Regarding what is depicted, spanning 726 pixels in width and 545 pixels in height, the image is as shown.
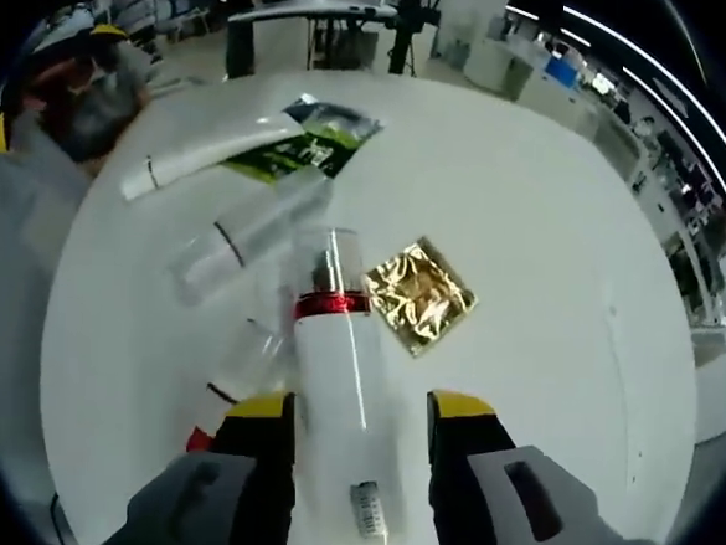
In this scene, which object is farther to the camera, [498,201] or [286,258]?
[498,201]

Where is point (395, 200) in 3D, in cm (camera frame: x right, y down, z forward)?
(2.7, -6.0, 21.2)

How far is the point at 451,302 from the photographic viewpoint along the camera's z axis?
0.172 meters

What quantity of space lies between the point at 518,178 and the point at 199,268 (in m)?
0.342

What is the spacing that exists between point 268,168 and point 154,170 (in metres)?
0.110

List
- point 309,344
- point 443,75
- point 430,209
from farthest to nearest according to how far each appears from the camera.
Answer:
point 443,75
point 430,209
point 309,344

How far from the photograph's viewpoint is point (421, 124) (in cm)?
28.9

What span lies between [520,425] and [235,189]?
0.939 feet

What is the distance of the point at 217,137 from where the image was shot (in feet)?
0.644

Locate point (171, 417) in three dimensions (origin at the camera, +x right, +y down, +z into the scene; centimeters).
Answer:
(-11.5, 8.7, 10.8)

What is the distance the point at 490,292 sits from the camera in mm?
183

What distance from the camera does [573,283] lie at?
0.675ft

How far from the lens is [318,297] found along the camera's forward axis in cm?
11.9

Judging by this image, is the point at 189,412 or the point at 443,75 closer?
the point at 189,412

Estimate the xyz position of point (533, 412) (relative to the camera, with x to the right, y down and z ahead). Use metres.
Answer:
(0.124, 0.101, 0.141)

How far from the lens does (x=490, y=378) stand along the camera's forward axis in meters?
0.151

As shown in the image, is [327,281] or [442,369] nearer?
[327,281]

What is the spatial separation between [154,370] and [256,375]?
8.0 centimetres

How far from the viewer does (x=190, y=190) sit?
0.622ft

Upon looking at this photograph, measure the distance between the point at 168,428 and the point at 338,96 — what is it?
0.398 m

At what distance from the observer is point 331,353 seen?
10.9 centimetres

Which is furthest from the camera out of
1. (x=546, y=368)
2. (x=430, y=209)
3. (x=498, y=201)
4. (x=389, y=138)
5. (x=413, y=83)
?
(x=413, y=83)

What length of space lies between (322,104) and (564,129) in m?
0.667
